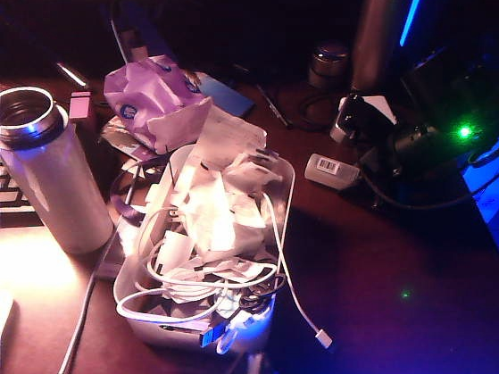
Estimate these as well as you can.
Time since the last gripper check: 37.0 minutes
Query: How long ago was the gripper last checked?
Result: The gripper was last checked 37.0 minutes ago.
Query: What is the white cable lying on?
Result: The bin full of papers
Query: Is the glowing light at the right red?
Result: No, it's green.
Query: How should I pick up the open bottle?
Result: Grip it around the body and keep it upright, since its top is open and it may hold liquid.
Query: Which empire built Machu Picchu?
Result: The Inca Empire
Query: What is the distance that the fingertips are from the box seen at (288, 184)?
Result: 408 millimetres
